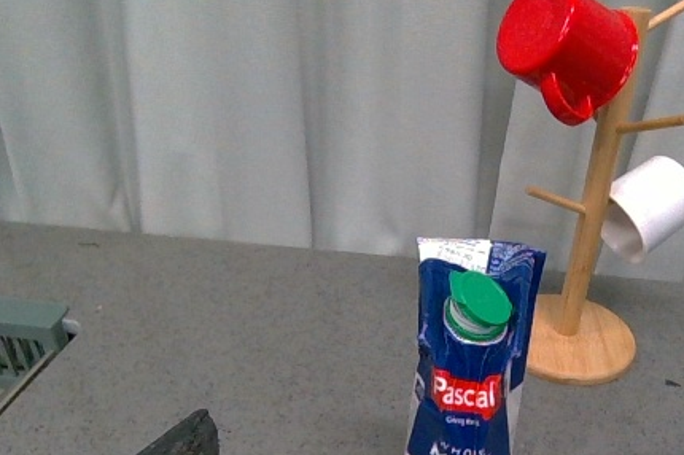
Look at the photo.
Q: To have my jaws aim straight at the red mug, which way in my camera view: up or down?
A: up
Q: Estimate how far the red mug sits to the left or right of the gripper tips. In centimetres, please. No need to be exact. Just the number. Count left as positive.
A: -8
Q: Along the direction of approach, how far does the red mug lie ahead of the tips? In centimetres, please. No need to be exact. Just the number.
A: 35
